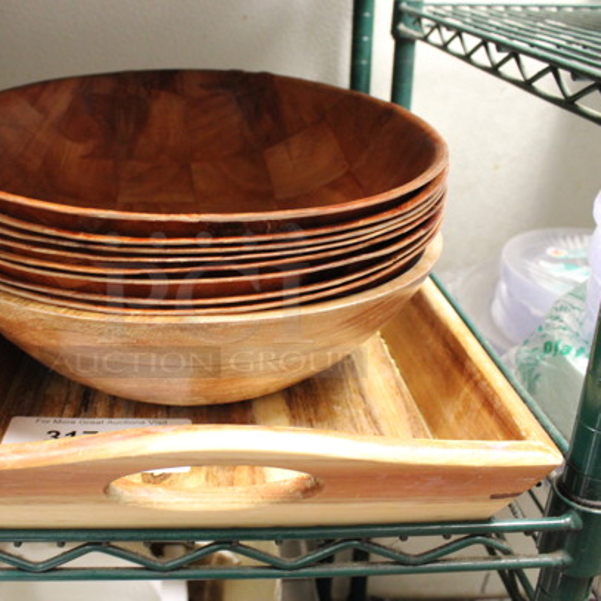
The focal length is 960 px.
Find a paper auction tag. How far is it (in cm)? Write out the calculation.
Pixel: (73, 427)
Endpoints: (5, 433), (191, 421)
Size in pixels = √((191 - 5)² + (433 - 421)²) = 186 px
Real size ≈ 10.2 cm
Distance = focal length × real size / size in pixels = 960 × 10.2 / 186 = 52.6 cm
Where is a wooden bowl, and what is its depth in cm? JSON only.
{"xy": [185, 151], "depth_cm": 63.2}
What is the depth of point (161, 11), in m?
0.688
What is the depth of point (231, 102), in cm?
62.5
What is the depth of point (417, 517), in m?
0.449
